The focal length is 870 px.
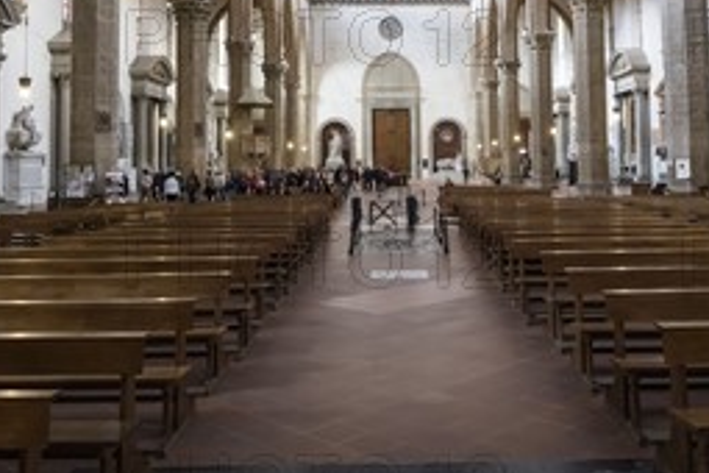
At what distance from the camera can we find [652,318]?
3391 millimetres

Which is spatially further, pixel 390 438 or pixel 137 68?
pixel 137 68

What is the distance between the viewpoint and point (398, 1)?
3775 centimetres

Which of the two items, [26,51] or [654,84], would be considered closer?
[26,51]

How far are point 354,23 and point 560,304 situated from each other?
112 ft

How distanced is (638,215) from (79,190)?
8.10 meters

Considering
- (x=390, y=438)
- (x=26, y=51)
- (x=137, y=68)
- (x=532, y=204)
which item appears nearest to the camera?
(x=390, y=438)

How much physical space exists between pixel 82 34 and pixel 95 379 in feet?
35.3

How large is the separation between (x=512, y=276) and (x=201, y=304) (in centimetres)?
383

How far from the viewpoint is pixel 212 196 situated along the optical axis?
1845cm

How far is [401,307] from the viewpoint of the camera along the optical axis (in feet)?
23.6

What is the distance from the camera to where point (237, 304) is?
586cm

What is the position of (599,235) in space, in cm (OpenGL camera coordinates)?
(188, 2, -664)

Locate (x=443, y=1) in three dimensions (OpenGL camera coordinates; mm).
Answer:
(3958, 10420, -37438)

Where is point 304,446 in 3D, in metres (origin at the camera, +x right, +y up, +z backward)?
(-0.20, -0.85, -3.77)

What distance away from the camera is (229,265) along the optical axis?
5570 mm

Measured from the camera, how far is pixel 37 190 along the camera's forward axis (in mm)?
19335

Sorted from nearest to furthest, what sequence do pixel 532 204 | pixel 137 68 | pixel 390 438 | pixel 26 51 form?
pixel 390 438
pixel 532 204
pixel 26 51
pixel 137 68

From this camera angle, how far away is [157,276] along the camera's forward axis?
4.40 meters

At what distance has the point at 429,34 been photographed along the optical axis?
38014 millimetres

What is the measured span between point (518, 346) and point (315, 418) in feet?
6.20

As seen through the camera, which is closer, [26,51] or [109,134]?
[109,134]

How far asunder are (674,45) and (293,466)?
1124 centimetres
